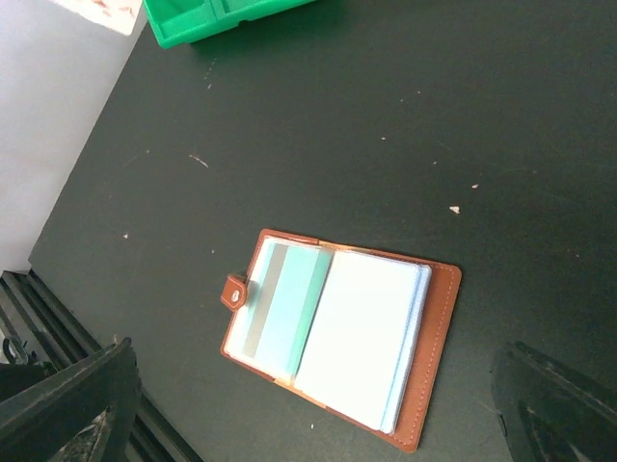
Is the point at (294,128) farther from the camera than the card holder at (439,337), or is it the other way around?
The point at (294,128)

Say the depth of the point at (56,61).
0.597 metres

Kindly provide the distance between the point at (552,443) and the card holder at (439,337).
0.134 metres

